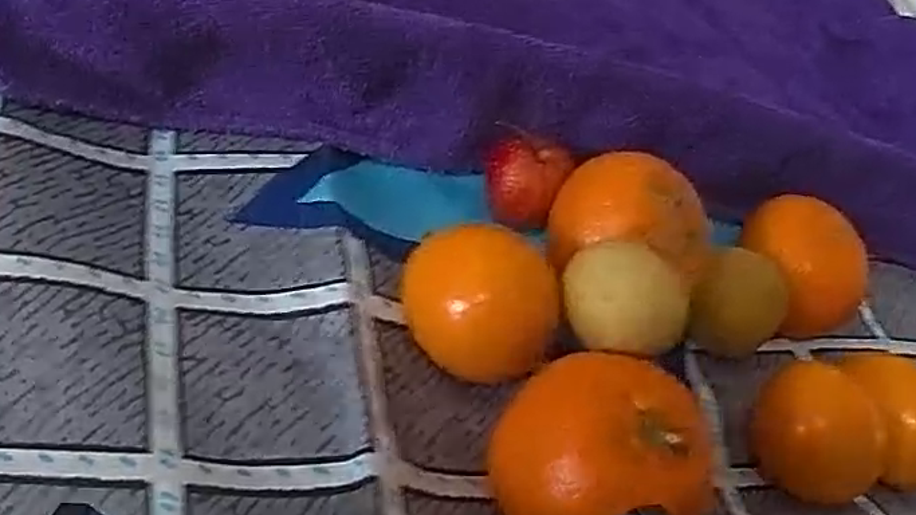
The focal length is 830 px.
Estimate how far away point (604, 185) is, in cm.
17.5
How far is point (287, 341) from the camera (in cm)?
16.5
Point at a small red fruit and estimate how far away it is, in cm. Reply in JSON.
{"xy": [523, 173], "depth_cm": 19.3}
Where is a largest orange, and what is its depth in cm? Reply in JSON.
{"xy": [597, 439], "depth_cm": 13.3}
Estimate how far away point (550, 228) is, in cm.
18.4
